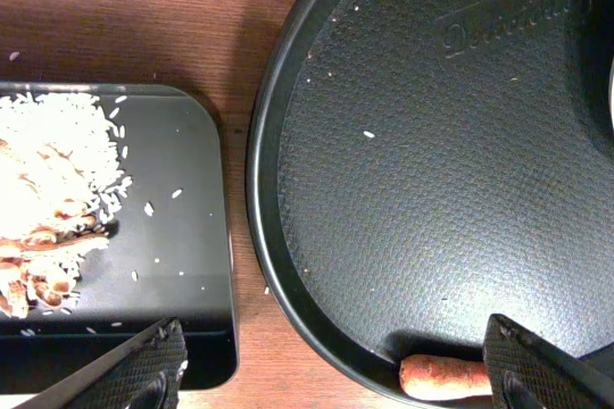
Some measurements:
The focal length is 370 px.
Prompt: how far forward must the claw go to be level with the black tray @ (462, 217)
In cm, please.
Response: 14.7 cm.

Prompt: Please report the left/right offset of the black tray @ (462, 217) from the gripper. In cm, please.
Response: 8.3 cm to the right.

